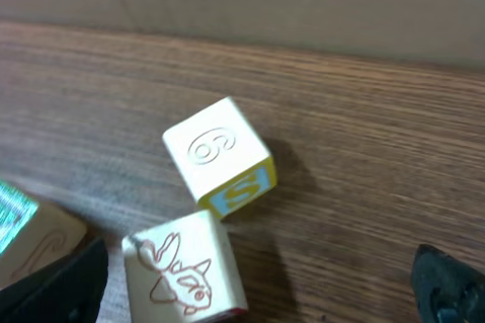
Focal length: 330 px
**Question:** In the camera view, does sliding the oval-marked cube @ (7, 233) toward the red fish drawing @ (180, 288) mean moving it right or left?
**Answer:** right

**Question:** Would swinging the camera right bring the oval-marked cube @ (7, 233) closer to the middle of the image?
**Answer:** no

